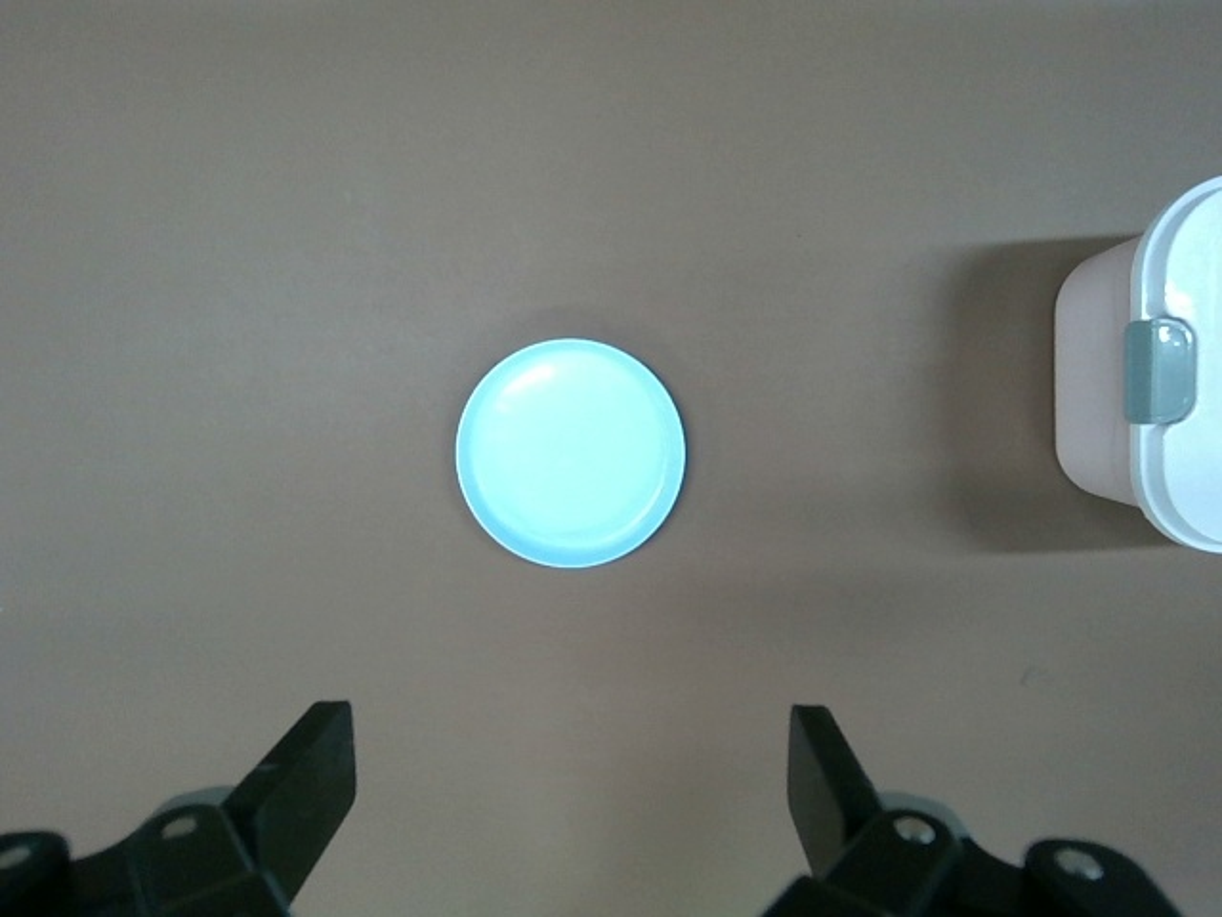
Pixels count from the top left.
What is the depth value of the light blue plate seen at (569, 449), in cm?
roughly 61.5 centimeters
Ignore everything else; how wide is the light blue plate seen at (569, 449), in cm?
roughly 18.6 centimeters
